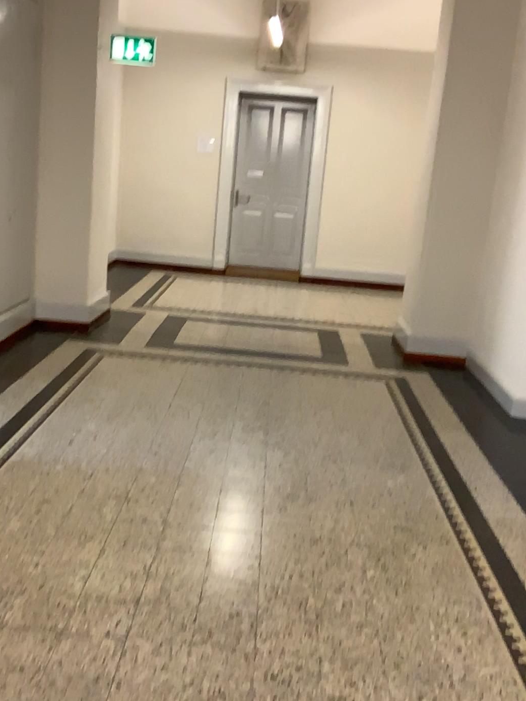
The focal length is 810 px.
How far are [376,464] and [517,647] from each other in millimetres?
1597

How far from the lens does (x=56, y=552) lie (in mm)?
3037

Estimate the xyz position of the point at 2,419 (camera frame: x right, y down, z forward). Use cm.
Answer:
(-140, 37, 437)

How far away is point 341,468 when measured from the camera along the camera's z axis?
414 centimetres

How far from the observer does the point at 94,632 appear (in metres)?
2.57

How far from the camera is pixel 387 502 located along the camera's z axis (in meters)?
3.78

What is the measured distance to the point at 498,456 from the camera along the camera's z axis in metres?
4.52

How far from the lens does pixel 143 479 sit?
378 centimetres

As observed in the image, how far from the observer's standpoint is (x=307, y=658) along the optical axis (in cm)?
256

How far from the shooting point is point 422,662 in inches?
102

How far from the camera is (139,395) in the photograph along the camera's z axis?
4977mm

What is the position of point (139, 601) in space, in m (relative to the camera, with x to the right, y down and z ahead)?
(-0.41, 0.85, 2.77)

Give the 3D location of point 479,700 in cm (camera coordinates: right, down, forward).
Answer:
(63, 103, 243)
